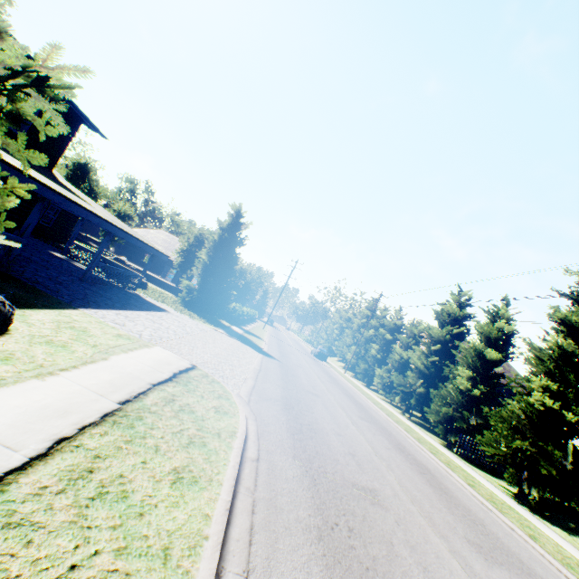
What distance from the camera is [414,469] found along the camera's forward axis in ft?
32.2

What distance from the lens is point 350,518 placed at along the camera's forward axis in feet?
16.2

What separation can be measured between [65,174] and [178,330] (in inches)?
1130

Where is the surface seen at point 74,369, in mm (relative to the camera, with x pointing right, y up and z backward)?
(-3757, -1400, -5062)

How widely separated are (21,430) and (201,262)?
21988mm

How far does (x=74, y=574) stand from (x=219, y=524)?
1489mm

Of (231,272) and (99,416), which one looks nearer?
(99,416)

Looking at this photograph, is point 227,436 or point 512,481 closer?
point 227,436

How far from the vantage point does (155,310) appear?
1516cm

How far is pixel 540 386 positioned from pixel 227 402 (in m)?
15.0

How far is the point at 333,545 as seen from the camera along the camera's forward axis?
4043 millimetres

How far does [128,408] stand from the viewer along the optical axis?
15.3 feet

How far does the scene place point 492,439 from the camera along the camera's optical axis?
15320 millimetres

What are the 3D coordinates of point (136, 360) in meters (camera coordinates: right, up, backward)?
(-3.63, -1.68, -6.85)

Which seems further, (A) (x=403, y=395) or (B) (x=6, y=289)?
(A) (x=403, y=395)

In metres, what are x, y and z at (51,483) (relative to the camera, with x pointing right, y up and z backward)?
(-2.27, -1.85, -2.76)

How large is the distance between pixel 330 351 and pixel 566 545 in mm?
49464

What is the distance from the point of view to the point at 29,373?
14.1ft

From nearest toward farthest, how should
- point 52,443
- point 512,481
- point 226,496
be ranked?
point 52,443
point 226,496
point 512,481

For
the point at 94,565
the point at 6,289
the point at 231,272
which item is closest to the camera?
the point at 94,565

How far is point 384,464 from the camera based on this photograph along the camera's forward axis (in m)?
8.73

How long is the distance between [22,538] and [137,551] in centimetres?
87

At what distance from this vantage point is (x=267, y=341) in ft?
97.1
